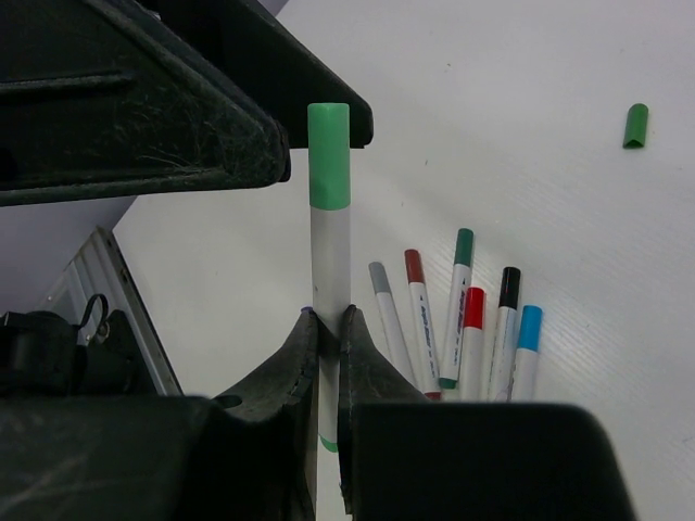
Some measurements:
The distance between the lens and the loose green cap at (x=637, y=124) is 29.0 cm.
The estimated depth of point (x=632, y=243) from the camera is 27.4 cm.
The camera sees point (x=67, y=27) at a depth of 8.5 cm.
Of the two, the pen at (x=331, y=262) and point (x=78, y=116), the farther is the pen at (x=331, y=262).
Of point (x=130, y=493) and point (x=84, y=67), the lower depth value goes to point (x=130, y=493).
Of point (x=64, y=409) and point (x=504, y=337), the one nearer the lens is point (x=64, y=409).
